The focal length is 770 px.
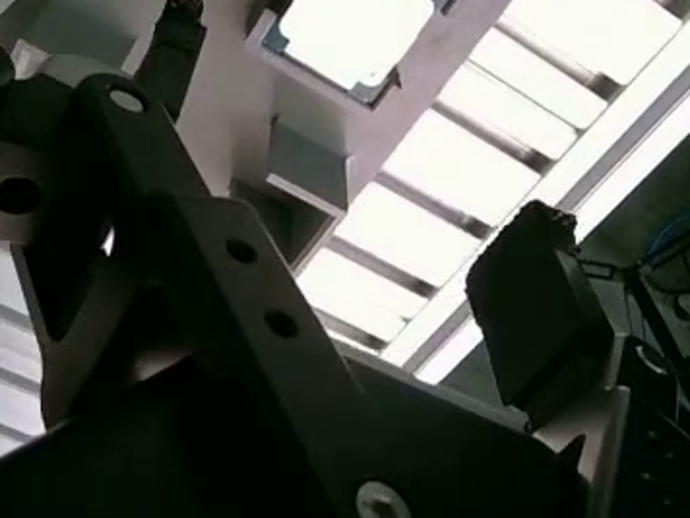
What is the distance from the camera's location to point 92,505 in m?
0.062

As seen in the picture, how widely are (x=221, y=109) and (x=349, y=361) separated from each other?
8.80 inches

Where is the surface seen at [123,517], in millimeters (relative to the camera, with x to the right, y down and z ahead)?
(-18, 21, 63)

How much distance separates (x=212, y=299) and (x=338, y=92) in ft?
0.688

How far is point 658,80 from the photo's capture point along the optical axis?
29.9 centimetres

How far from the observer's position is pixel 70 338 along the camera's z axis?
10.2cm

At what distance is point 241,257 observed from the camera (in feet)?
0.284

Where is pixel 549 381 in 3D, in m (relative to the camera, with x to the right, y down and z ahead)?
(0.033, 0.020, 0.129)

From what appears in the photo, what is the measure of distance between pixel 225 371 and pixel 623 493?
0.043 m

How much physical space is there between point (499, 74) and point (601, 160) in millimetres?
60

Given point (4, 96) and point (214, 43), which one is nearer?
point (4, 96)

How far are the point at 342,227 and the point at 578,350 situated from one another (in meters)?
0.217

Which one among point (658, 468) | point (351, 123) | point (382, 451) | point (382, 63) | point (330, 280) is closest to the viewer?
point (382, 451)

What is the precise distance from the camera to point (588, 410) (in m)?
0.109

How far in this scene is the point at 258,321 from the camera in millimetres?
76

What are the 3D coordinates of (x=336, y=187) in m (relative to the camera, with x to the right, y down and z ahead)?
(-0.003, -0.027, 0.286)

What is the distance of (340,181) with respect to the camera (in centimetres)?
29.2

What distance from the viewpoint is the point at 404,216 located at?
33.6 centimetres

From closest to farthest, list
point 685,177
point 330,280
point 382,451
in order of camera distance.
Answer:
1. point 382,451
2. point 330,280
3. point 685,177

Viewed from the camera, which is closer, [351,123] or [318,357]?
[318,357]

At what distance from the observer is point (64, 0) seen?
26.5cm

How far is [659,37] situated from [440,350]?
0.173 metres
